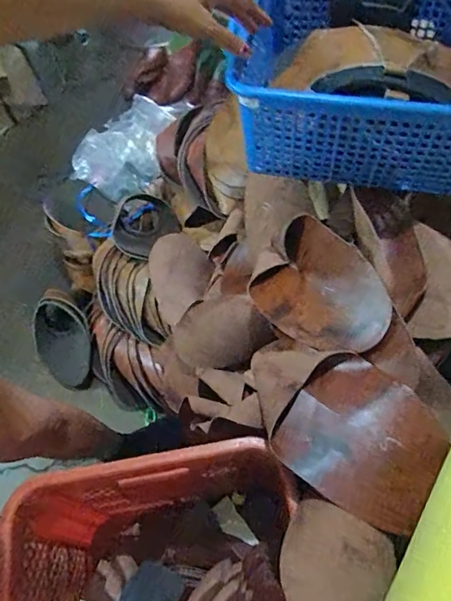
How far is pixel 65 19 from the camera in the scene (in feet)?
6.014

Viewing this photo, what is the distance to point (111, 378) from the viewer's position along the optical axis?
1177mm

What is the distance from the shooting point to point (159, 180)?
51.80 inches

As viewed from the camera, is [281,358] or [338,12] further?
[338,12]

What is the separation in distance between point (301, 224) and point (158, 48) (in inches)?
53.92

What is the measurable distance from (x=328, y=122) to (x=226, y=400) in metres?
0.416

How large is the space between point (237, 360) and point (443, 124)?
1.451 feet

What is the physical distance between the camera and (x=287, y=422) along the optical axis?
533mm

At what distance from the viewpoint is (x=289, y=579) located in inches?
17.04

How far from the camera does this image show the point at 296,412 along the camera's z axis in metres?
0.540

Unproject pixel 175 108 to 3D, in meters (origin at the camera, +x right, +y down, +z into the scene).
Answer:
(-0.160, -0.614, 1.502)

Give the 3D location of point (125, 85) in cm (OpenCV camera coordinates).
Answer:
(-37.7, -81.0, 176.8)

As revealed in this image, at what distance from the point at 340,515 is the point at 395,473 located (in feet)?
0.247

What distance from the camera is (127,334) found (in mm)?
1114

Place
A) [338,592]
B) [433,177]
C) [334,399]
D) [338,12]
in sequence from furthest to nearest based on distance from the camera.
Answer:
[338,12] > [433,177] > [334,399] > [338,592]

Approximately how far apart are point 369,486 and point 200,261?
0.613 metres

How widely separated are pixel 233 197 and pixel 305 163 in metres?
0.339

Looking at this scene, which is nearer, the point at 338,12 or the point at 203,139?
the point at 338,12

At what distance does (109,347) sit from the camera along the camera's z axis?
115.0 centimetres

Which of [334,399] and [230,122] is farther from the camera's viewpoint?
[230,122]

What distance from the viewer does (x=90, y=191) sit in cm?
133.8

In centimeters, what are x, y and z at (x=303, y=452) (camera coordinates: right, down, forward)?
(8.7, 16.7, 51.7)

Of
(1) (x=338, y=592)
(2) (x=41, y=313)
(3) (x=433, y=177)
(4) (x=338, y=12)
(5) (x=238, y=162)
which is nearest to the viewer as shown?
(1) (x=338, y=592)
